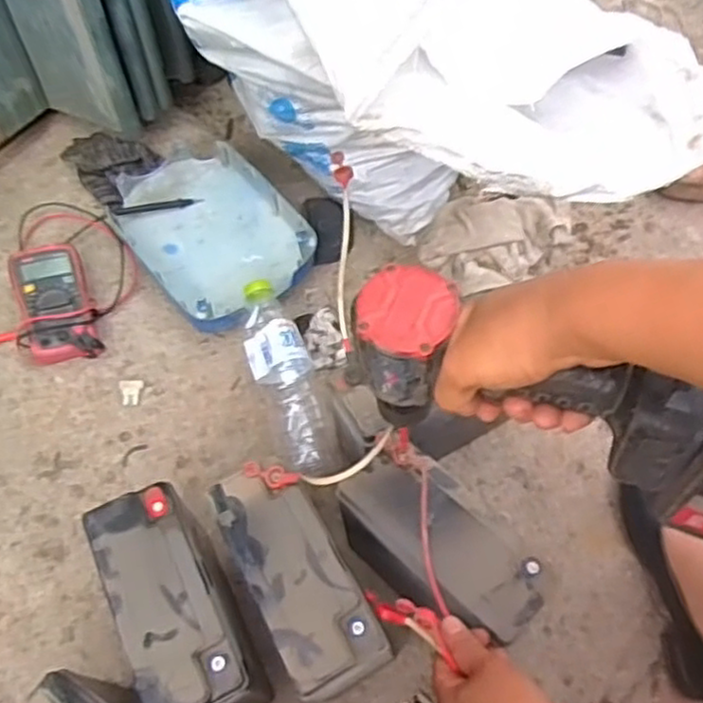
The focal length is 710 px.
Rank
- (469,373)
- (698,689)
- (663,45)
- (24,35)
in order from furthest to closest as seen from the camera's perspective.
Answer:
(24,35), (698,689), (663,45), (469,373)

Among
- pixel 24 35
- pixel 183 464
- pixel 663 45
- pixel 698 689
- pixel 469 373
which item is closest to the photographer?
pixel 469 373

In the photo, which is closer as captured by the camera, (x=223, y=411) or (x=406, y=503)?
(x=406, y=503)

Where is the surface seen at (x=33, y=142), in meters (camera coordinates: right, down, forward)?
(-0.425, -0.279, 0.952)

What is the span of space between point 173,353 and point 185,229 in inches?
6.60

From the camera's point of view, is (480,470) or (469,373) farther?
(480,470)

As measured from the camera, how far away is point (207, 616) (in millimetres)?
532

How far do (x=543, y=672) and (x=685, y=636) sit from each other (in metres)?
0.13

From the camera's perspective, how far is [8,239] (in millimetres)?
864

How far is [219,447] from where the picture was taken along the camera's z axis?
0.78m

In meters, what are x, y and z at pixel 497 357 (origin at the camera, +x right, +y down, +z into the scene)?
(0.074, 0.003, 0.360)

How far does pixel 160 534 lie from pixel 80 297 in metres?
0.36

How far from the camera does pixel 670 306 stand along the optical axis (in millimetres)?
280

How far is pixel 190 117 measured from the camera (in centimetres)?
100.6

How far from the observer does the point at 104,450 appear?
776 mm

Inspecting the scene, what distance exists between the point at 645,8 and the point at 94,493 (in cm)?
103.2

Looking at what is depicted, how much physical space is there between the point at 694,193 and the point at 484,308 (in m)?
0.65

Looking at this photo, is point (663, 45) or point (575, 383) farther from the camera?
point (663, 45)

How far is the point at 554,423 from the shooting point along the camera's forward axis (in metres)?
0.39

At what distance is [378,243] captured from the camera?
0.90m

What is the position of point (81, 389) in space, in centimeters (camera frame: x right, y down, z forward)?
(-30.5, 4.3, 80.3)

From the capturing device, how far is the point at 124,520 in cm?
57.1

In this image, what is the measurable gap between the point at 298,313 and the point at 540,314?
530 mm
